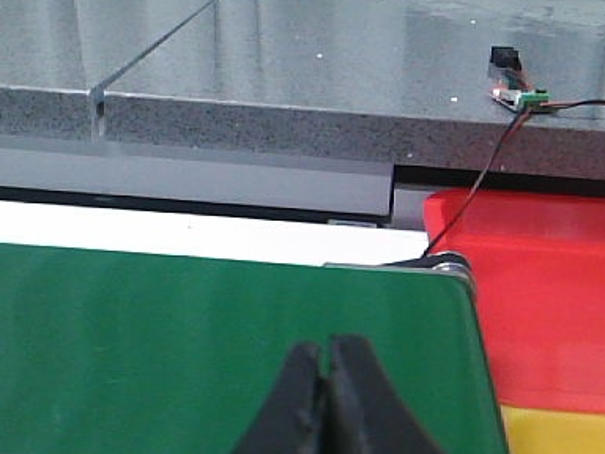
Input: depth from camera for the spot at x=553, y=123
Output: 54.8cm
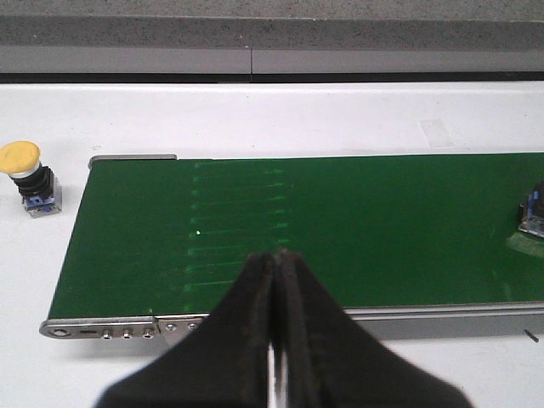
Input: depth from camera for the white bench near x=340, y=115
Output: 53.2cm
